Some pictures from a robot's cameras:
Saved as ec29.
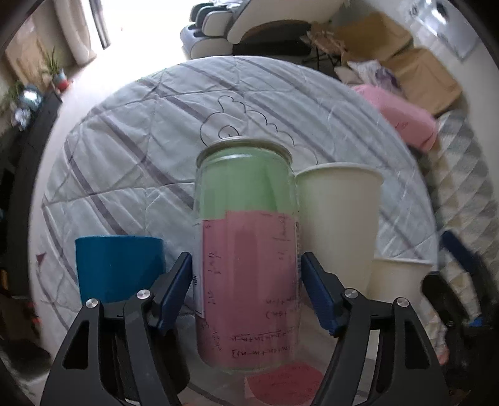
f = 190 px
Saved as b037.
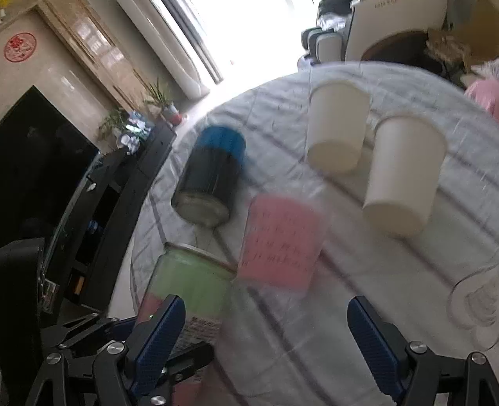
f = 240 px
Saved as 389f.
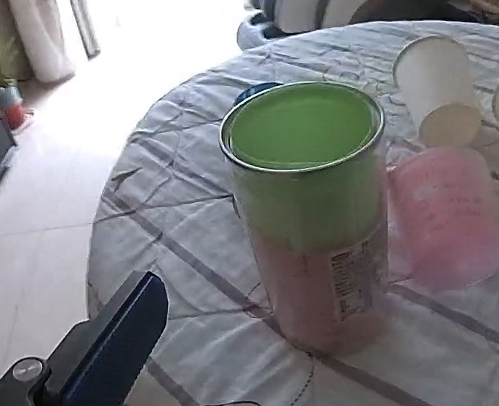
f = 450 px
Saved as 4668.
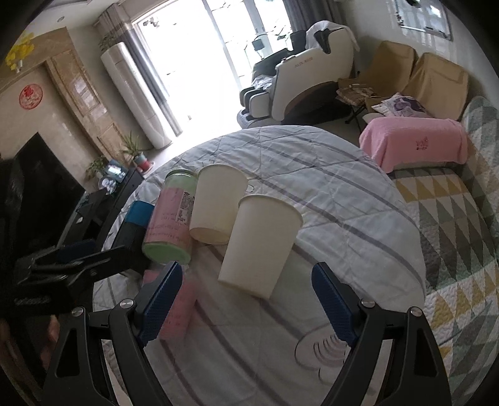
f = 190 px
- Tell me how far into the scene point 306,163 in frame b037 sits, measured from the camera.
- 26.9 centimetres.
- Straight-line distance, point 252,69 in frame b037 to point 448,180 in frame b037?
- 265.3 centimetres.
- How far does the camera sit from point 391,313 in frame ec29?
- 5.6 centimetres.
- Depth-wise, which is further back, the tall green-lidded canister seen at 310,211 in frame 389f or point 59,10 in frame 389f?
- Point 59,10 in frame 389f.
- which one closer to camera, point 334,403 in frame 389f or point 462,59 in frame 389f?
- Point 334,403 in frame 389f.
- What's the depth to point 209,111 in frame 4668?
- 271.5 centimetres.
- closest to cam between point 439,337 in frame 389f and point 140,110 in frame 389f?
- Point 439,337 in frame 389f.
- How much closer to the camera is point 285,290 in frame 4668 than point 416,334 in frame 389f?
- 4.5 centimetres.
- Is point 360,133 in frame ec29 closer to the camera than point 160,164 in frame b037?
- Yes.
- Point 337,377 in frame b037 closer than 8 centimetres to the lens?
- No.
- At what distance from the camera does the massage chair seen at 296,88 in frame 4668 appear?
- 128.3 centimetres.
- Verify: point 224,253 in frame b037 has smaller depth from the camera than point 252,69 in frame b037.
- Yes.
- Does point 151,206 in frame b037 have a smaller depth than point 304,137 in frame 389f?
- No.
